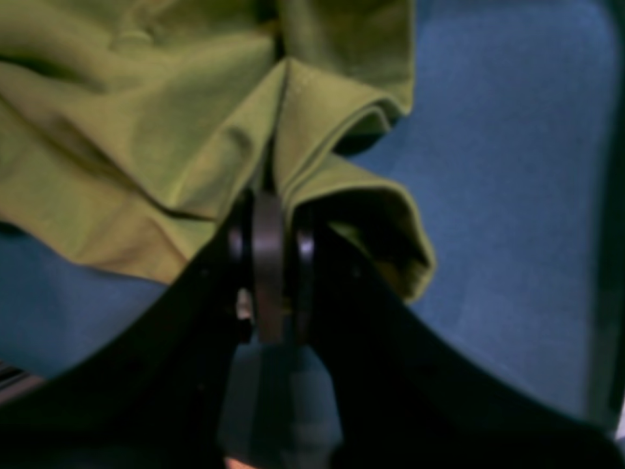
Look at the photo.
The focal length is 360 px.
Query: Give the 3D distance separating point <286, 299> and point <74, 348>. Tell me briefly.
Result: Approximately 0.146 m.
Query: Point <525, 119> is how far from the camera? Tell me briefly.
Result: Around 0.099 m.
Query: At what distance from the camera does the table near <514, 163> appear? Answer in a sentence.
Result: Its depth is about 0.101 m.
Query: Looking at this photo, is point <286, 299> farther from the camera than point <74, 348>? Write 1 for yes and 0 for no.
Result: 0
Query: What's the range from the camera to point <552, 393>? Answer in a sentence.
Result: That's 0.107 m.
